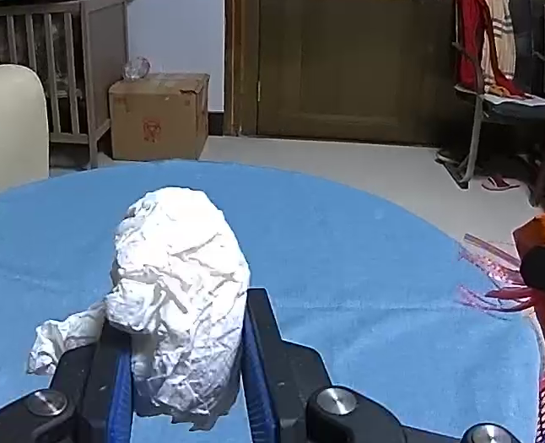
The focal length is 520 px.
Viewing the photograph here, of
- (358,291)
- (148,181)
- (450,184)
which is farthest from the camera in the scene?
(450,184)

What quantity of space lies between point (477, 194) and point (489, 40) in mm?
866

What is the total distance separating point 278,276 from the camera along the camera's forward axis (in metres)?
0.669

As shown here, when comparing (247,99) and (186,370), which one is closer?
(186,370)

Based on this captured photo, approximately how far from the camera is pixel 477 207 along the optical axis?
7.633 feet

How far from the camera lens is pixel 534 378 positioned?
0.508 metres

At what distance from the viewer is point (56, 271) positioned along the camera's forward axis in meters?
0.633

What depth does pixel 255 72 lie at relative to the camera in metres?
2.888

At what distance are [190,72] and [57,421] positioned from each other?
294.7 centimetres

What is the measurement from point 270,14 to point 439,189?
132.6 cm

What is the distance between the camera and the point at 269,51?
2.850 m

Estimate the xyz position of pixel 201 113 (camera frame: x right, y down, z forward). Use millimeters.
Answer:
(-369, -566, 2663)

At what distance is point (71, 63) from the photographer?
216.1cm

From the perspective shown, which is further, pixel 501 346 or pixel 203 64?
pixel 203 64

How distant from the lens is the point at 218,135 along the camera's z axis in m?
3.004

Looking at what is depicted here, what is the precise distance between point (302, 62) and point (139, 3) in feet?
3.251

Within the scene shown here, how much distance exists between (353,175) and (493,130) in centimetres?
101.1

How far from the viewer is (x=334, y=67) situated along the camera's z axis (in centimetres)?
288.8

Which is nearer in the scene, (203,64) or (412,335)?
(412,335)

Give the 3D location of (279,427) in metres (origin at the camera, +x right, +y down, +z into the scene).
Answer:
(0.002, 0.032, 0.076)

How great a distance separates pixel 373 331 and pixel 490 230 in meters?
1.772

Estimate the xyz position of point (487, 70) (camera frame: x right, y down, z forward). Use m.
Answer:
(1.200, -0.782, 2.582)

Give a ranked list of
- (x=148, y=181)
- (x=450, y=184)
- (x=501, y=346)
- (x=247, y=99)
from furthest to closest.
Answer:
1. (x=247, y=99)
2. (x=450, y=184)
3. (x=148, y=181)
4. (x=501, y=346)
